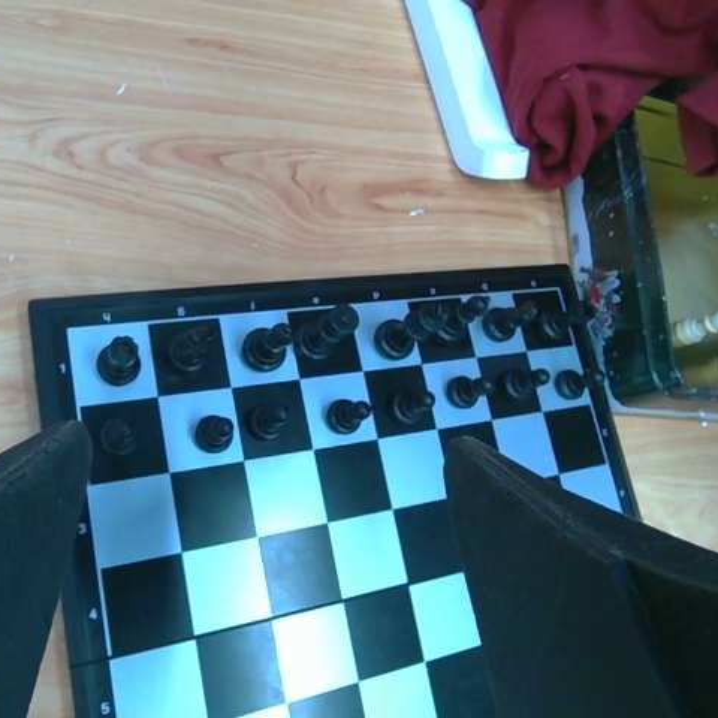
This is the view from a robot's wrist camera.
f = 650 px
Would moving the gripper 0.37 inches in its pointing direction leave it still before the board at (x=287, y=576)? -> Yes
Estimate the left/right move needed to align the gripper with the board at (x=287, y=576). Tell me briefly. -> For the board at (x=287, y=576): 0.3 inches right.
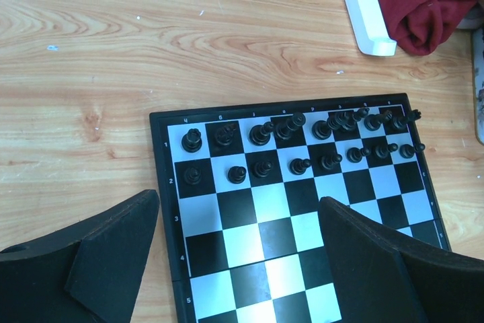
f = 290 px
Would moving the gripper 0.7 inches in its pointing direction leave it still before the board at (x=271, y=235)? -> Yes
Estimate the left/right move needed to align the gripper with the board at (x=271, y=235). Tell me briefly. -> For the board at (x=271, y=235): 1.1 inches right.
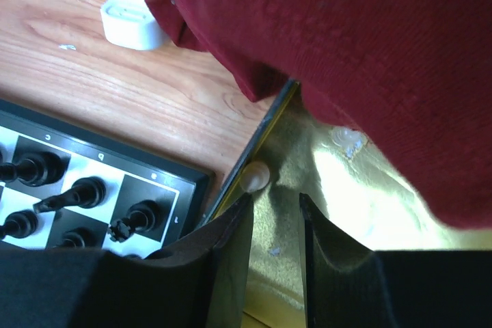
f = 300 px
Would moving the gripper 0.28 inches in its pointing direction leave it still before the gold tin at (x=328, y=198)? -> Yes
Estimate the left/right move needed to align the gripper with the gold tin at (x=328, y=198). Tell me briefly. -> For the gold tin at (x=328, y=198): 1.2 inches right.
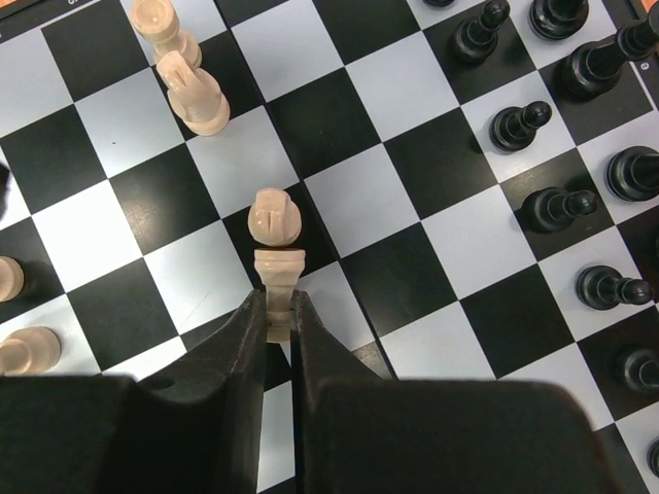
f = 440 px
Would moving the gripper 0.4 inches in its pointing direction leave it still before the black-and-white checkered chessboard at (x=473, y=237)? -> Yes
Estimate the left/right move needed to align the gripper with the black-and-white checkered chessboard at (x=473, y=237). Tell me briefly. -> For the black-and-white checkered chessboard at (x=473, y=237): 2.7 inches right.
